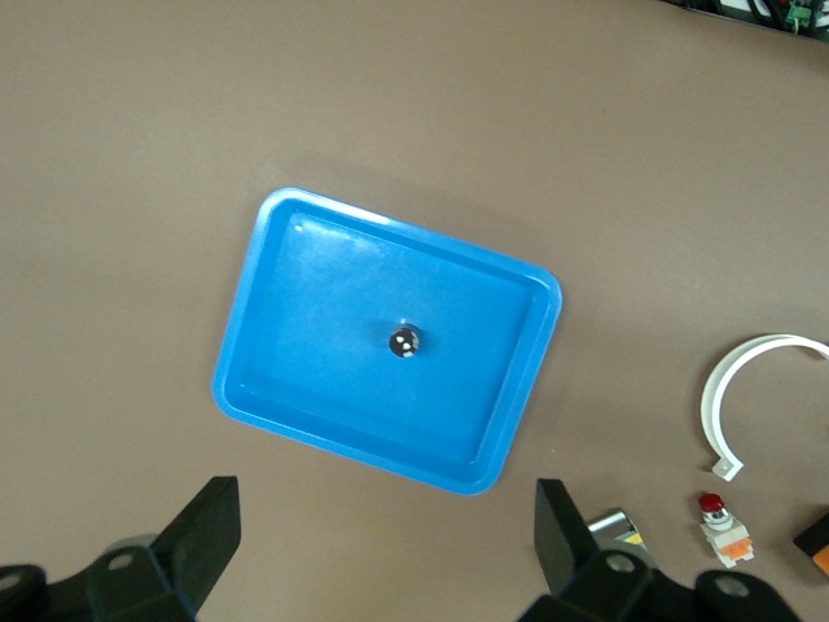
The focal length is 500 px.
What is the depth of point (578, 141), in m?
0.536
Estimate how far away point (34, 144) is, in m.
0.554
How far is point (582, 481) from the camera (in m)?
0.587
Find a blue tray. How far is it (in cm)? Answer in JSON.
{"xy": [386, 340], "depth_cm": 57.0}
